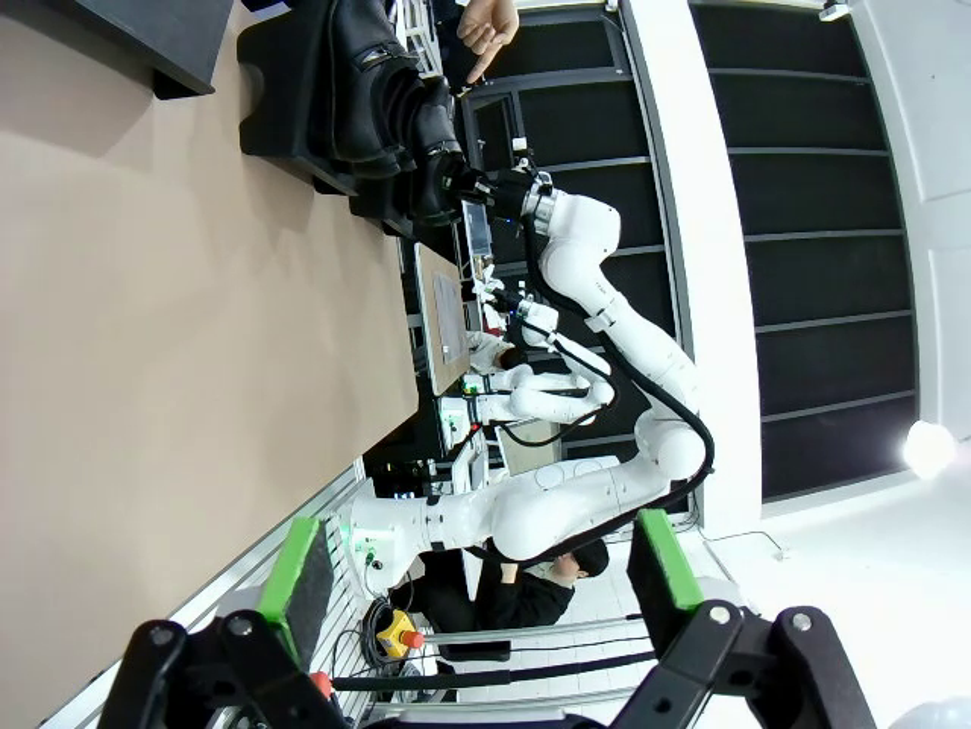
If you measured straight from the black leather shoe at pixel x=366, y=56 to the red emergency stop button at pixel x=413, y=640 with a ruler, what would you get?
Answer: The distance is about 105.9 cm.
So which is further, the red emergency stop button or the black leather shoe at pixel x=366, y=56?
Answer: I'd go with the red emergency stop button.
